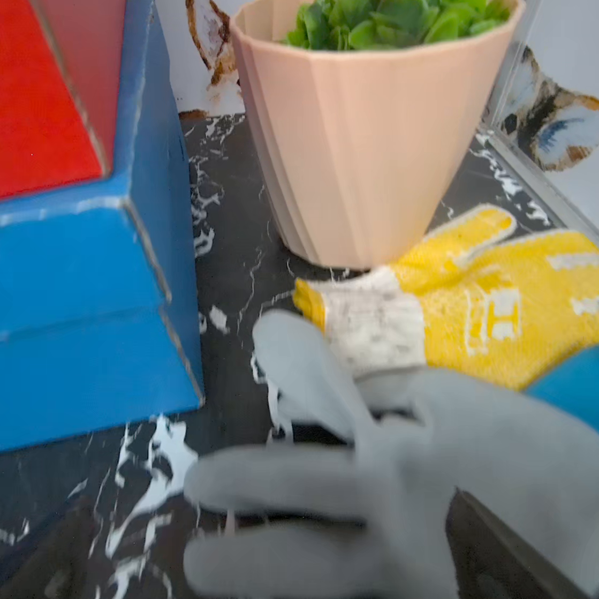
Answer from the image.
1. How big is the gap between the gripper tips and the yellow glove at [481, 307]?
0.150 m
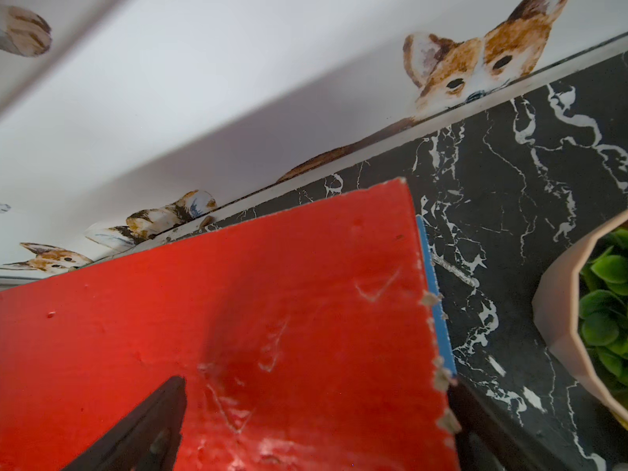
2. How big is the gap between the gripper tips and the potted plant?
0.193 m
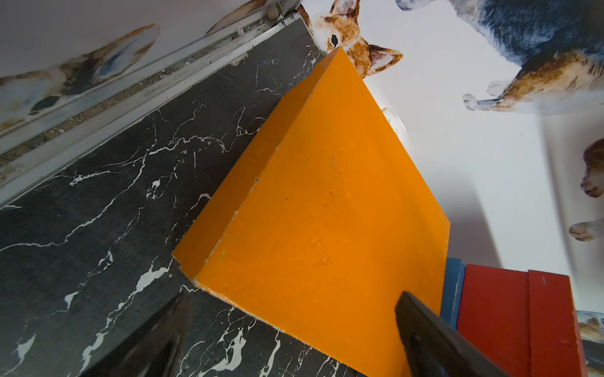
3. How big is the gap between the gripper tips and the orange box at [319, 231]?
0.093 m
